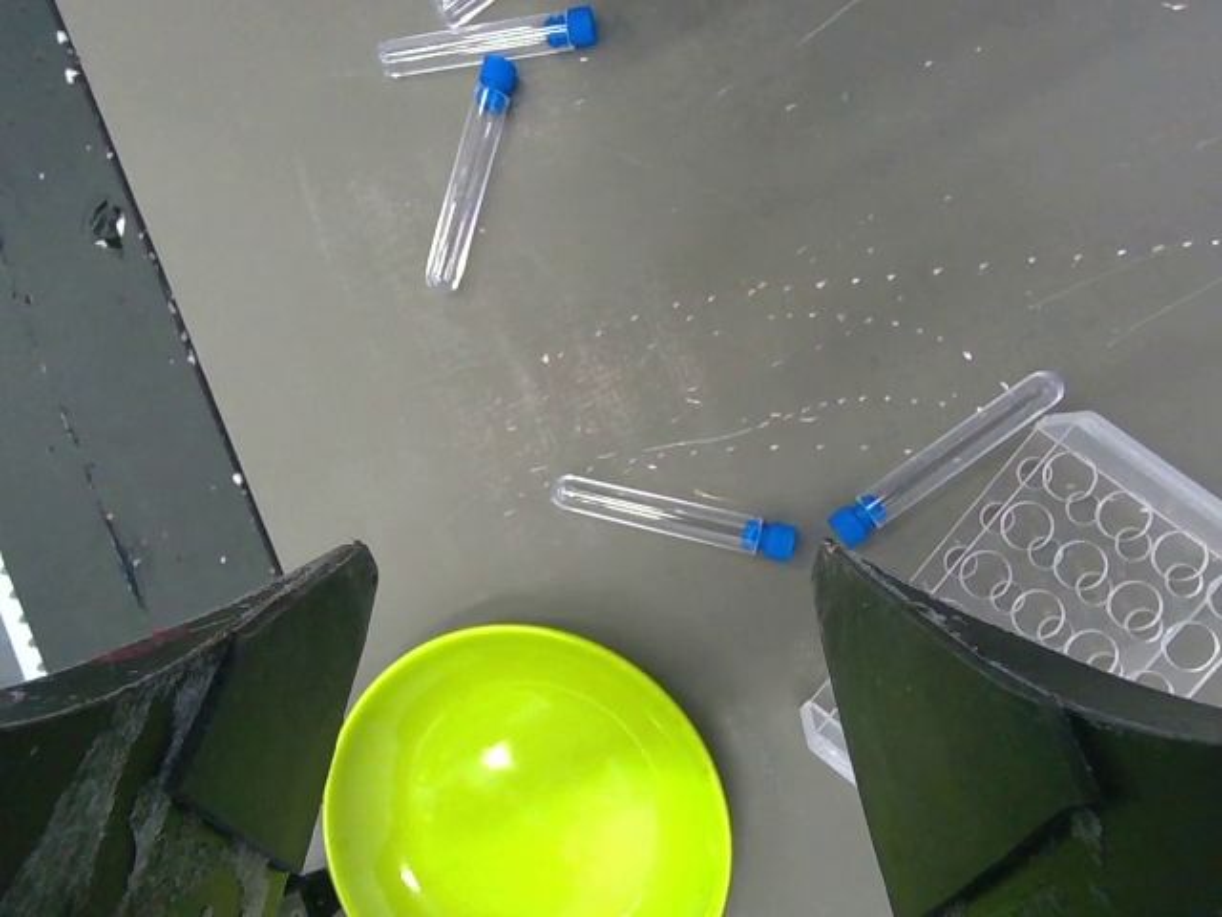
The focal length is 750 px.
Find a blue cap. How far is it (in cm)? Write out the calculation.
Pixel: (774, 539)
Opposite edges: (744, 535), (796, 545)
Apparent size = sqrt((796 - 744)^2 + (545 - 535)^2) = 53 px
Physical size: about 1.8 cm
Distance from the camera = focal length * physical size / apparent size = 750 * 1.8 / 53 = 25.5 cm
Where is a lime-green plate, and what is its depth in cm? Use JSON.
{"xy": [520, 774], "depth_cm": 28.0}
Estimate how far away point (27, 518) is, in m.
0.31
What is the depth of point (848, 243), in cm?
26.1
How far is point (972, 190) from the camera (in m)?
0.25
